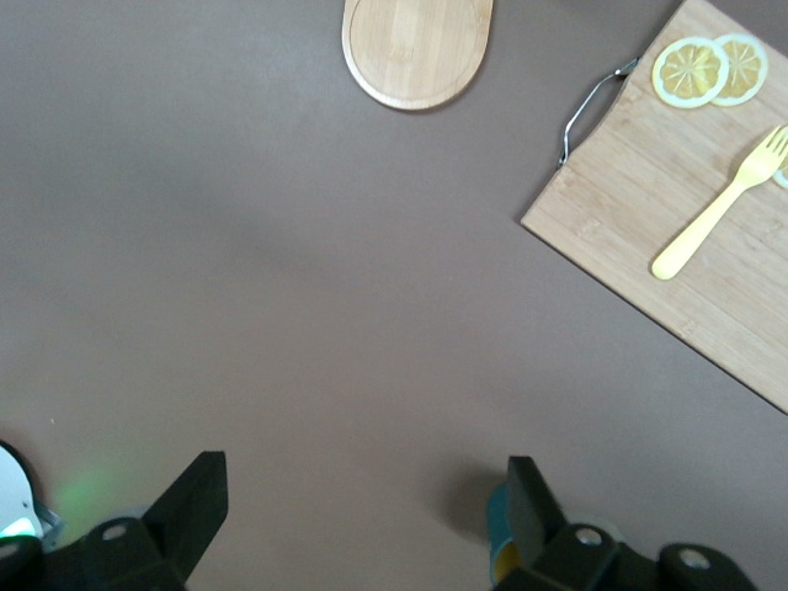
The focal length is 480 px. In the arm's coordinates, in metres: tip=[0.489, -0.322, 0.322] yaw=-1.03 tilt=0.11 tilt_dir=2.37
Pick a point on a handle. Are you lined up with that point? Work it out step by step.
Handle: pixel (677, 253)
Spot straight below the gripper: (422, 323)
Offset right in the picture ≈ 0.236 m
Offset up in the picture ≈ 0.068 m
Picture right, in the arm's axes = (cos(yaw), sin(yaw)) = (cos(-1.03), sin(-1.03)) = (0.515, -0.857)
Picture up, in the arm's axes = (-sin(yaw), cos(yaw)) = (0.857, 0.515)
Move = offset right × picture right + offset up × picture up = 0.236 × (0.515, -0.857) + 0.068 × (0.857, 0.515) = (0.180, -0.167) m
Target = tip + move = (0.489, -0.322) + (0.180, -0.167) = (0.669, -0.489) m
Length of the move = √(0.180² + (-0.167)²) = 0.246 m
Lined up (within 0.02 m)? 0.246 ≥ 0.02, so no
